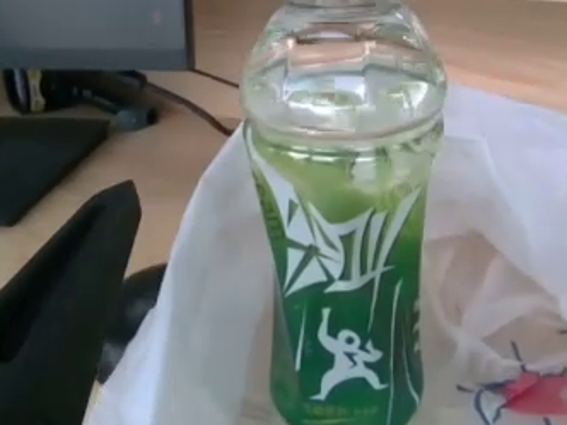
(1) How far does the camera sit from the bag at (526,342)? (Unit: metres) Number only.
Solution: 0.286
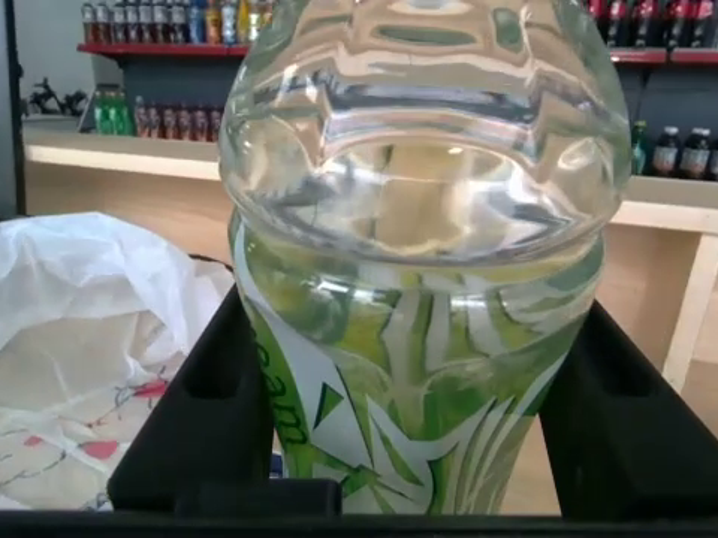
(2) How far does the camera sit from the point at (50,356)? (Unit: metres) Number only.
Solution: 0.441
